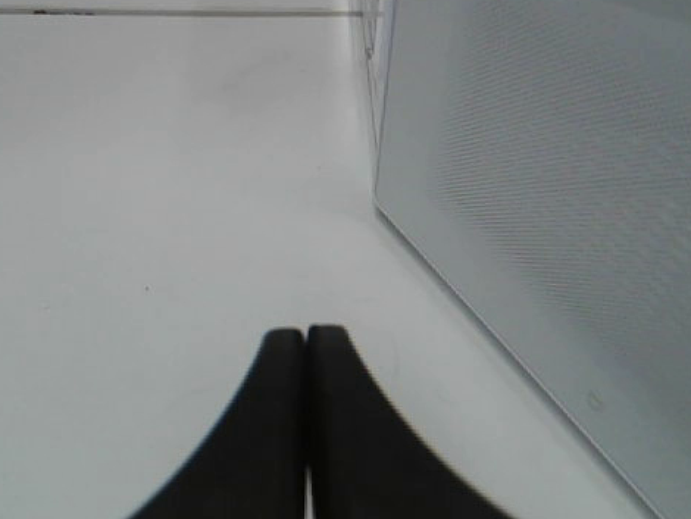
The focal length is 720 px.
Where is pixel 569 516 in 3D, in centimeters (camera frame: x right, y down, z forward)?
(10.4, 12.0, 35.3)

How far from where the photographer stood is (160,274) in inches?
17.22

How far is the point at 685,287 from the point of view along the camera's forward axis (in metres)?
0.278

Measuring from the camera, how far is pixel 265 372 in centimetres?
10.2

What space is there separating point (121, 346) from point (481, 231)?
8.15 inches

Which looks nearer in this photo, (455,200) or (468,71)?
(468,71)

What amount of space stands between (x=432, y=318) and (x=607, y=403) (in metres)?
0.107

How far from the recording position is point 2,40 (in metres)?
0.589

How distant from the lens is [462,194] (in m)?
0.377

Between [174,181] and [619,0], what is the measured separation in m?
0.321

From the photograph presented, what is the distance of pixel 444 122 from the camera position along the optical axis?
0.364 m

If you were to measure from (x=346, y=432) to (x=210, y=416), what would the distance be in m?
0.306

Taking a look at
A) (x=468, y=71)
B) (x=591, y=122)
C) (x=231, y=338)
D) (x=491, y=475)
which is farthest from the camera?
(x=231, y=338)

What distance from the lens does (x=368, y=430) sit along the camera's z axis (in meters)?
0.087

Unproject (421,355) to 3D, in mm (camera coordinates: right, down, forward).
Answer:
(42, 53, 407)

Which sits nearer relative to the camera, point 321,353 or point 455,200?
point 321,353

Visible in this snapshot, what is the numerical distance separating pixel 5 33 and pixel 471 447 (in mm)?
503

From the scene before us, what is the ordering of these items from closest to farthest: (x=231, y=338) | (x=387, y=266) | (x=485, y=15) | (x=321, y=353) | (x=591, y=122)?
(x=321, y=353), (x=591, y=122), (x=485, y=15), (x=231, y=338), (x=387, y=266)

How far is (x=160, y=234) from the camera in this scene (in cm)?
45.8

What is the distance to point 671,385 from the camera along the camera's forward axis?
307mm

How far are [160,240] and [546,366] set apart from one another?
24.0 centimetres

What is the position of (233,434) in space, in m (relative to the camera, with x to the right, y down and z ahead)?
(-0.013, 0.021, 0.086)

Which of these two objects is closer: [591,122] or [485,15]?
[591,122]
